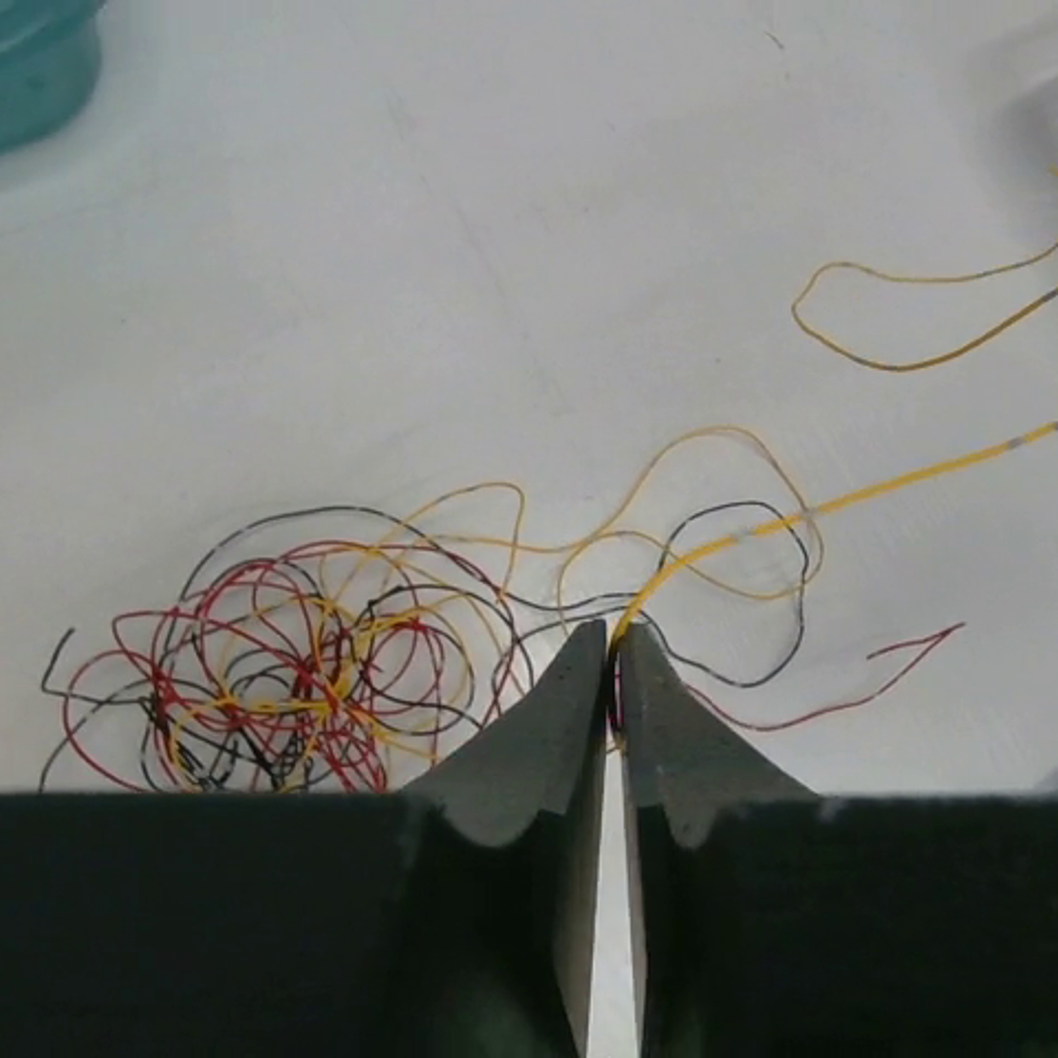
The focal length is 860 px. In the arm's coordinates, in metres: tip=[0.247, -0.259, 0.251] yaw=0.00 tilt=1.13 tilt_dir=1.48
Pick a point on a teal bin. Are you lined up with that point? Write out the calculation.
Teal bin: pixel (5, 71)
Spot straight below the gripper: (478, 714)
Error right in the picture ≈ -0.192 m
Error up in the picture ≈ 0.242 m
Picture right, in the arm's axes = (cos(yaw), sin(yaw)) = (cos(0.00), sin(0.00)) = (1.000, 0.000)
Picture up, in the arm's axes = (-sin(yaw), cos(yaw)) = (0.000, 1.000)
Move = error right × picture right + error up × picture up = -0.192 × (1.000, 0.000) + 0.242 × (0.000, 1.000) = (-0.192, 0.242) m
New position = tip + move = (0.247, -0.259) + (-0.192, 0.242) = (0.055, -0.017) m
Length of the move = √((-0.192)² + 0.242²) = 0.309 m
Lined up (within 0.02 m)? 0.309 ≥ 0.02, so no
